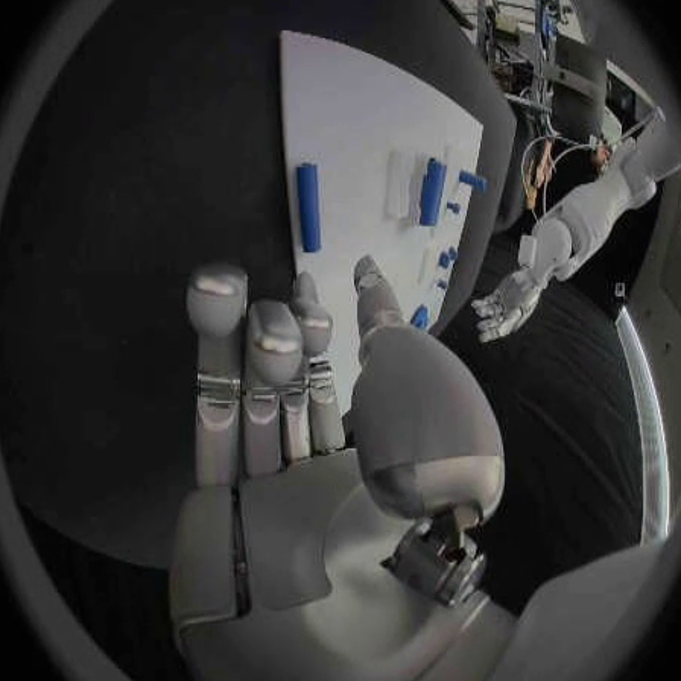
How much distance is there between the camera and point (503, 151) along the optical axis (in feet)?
1.185

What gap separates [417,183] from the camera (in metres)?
0.201

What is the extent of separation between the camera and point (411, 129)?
157 mm

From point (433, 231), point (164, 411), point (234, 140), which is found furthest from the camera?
point (433, 231)

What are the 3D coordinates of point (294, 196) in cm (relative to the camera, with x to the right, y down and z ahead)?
(-3.3, -8.2, 12.9)

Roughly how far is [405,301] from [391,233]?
0.383 feet

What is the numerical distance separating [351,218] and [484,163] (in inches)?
15.53

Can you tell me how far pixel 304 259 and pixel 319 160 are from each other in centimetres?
6.3

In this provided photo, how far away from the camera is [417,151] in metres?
0.176

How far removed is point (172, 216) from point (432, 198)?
0.241 metres

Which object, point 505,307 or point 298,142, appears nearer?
point 298,142

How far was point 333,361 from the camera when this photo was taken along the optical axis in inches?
9.79

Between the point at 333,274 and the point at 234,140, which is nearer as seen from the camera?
the point at 234,140

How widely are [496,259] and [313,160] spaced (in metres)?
2.106

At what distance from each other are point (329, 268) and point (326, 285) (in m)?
0.013

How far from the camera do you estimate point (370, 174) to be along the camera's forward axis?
0.515 ft

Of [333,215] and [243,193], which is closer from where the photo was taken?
[243,193]

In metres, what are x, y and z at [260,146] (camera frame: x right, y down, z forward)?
(-0.052, -0.099, 0.102)

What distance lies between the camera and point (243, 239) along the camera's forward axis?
5.04 inches

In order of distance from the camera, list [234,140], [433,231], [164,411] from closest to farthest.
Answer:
[234,140] → [164,411] → [433,231]

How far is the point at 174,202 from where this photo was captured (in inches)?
3.39

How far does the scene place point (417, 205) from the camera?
8.72 inches

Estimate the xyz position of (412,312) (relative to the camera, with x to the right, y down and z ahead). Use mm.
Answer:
(130, -40, 352)
